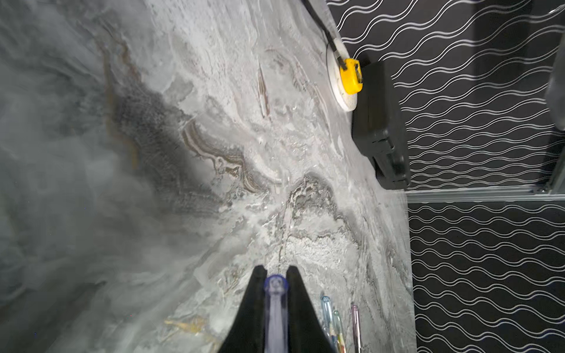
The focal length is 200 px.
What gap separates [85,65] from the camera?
9.4 cm

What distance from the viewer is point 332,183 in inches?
11.42

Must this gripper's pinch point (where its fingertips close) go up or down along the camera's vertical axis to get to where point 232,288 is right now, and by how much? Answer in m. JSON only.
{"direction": "down", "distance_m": 0.030}

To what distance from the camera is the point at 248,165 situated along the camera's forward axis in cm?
16.7

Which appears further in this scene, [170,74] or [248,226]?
[248,226]

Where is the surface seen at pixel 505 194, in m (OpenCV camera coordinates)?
(0.788, 0.090, 0.683)

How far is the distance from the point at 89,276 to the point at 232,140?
0.107 metres

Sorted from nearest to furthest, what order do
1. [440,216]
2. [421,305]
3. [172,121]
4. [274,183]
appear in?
1. [172,121]
2. [274,183]
3. [421,305]
4. [440,216]

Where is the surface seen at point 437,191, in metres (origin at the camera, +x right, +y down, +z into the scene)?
(0.649, 0.092, 0.803)

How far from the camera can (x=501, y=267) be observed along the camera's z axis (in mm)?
608

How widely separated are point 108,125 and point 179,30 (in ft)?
0.257

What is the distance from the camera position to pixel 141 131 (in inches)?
4.31

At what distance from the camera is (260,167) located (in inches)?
6.96

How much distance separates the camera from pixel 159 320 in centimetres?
10.5

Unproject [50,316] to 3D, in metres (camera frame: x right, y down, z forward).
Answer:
(-0.089, 0.055, 0.077)

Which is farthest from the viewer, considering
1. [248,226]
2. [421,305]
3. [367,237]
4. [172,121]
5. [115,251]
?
[421,305]

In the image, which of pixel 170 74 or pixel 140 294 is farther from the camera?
pixel 170 74

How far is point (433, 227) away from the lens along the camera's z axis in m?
0.772

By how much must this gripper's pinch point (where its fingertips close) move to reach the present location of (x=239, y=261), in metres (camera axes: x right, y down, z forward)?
(-0.029, 0.016, 0.053)

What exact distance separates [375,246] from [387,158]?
0.569 ft

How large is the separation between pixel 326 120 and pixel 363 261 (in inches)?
9.44

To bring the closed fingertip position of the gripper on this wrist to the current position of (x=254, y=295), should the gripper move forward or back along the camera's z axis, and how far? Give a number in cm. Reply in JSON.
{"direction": "back", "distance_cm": 2.2}

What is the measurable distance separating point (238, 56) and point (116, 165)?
0.126 metres

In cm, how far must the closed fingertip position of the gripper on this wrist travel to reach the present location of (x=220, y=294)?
6.2

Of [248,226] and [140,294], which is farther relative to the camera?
[248,226]

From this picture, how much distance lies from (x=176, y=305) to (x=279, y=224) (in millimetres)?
99

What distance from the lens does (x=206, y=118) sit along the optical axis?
0.465 feet
